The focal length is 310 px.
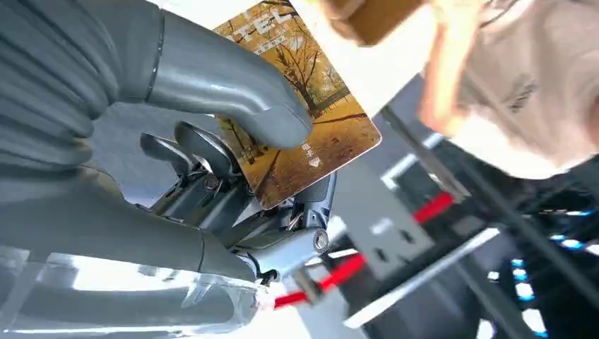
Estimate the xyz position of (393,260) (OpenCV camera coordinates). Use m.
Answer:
(0.296, 0.282, 0.971)

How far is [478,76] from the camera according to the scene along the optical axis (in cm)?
79.1

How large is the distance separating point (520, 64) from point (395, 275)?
0.665 m

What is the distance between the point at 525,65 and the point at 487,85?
87 millimetres

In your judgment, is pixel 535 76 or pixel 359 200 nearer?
pixel 535 76

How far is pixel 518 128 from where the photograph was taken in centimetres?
72.2

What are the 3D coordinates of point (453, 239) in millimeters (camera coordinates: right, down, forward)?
(457, 204, 908)

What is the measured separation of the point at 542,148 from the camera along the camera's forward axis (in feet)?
2.251

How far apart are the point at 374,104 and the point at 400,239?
1.835ft

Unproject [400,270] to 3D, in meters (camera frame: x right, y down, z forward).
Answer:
(0.312, 0.308, 0.945)

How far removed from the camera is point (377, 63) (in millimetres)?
490

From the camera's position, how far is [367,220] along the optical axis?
1.066m

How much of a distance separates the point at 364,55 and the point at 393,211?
689 millimetres

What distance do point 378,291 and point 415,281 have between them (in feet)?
0.412

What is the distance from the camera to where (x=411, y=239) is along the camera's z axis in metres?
0.965

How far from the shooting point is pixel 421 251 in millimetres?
936

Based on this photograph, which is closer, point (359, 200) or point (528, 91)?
point (528, 91)

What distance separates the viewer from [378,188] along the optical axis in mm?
1091

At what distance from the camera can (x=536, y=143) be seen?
0.694 meters

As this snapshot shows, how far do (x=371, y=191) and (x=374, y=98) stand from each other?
1.905ft

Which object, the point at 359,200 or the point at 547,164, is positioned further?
the point at 359,200
